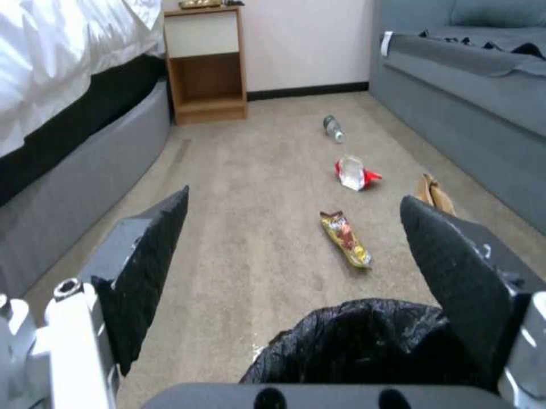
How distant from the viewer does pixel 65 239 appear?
2.478 ft

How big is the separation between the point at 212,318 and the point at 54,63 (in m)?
0.57

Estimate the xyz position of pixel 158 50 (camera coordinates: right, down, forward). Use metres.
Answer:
(-0.594, -0.605, 1.446)

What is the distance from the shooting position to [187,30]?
139.8cm

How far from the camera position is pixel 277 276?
0.67 metres

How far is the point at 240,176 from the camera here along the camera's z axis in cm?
106.0

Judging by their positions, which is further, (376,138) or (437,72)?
(376,138)

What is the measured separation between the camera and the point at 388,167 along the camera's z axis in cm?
105.5

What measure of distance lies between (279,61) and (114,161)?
1195 millimetres

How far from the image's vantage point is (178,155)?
1248 millimetres

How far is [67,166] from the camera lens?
757 millimetres

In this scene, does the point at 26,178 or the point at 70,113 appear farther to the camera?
the point at 70,113

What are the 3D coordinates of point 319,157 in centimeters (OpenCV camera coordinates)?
(19.6, -14.6, 115.0)

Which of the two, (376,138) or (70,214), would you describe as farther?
(376,138)

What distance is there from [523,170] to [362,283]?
1.679ft

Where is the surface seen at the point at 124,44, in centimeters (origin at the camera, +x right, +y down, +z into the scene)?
(-54.3, -44.3, 101.4)

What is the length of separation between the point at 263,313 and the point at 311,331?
401 mm

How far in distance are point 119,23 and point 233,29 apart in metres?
0.59

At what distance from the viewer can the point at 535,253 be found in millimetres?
680

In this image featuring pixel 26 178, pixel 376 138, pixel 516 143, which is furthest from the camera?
pixel 376 138

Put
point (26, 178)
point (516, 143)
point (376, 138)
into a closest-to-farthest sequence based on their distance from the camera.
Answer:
point (26, 178) < point (516, 143) < point (376, 138)

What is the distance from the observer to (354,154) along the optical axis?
114.9 centimetres

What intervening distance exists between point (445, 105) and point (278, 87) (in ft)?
3.50
